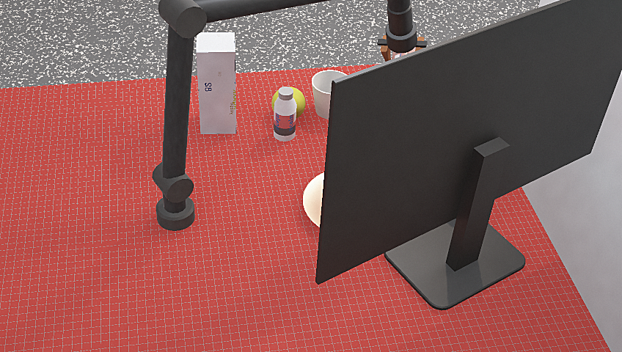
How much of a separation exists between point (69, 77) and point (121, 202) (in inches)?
72.26

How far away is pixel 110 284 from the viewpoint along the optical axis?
1.387 m

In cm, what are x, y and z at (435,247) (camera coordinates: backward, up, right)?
(-147.6, -13.0, 22.7)

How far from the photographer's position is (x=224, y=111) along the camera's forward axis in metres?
1.660

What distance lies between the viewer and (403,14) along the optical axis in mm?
1483

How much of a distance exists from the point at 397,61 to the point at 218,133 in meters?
0.728

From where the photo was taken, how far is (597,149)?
5.579ft

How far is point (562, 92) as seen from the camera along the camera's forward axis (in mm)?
1326

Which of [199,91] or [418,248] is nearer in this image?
[418,248]

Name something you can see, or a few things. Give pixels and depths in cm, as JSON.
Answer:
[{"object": "bottle", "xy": [284, 115], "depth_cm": 164.6}]

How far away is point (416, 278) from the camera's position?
1420mm

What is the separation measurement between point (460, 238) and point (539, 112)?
250mm

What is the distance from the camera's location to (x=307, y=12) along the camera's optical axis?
366.3 cm

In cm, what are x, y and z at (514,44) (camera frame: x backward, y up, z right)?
(-116.4, 18.9, 29.3)

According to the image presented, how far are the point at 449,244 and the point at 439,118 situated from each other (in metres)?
0.384

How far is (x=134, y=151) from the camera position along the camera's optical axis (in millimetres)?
1645

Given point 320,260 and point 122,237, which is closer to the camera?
point 320,260
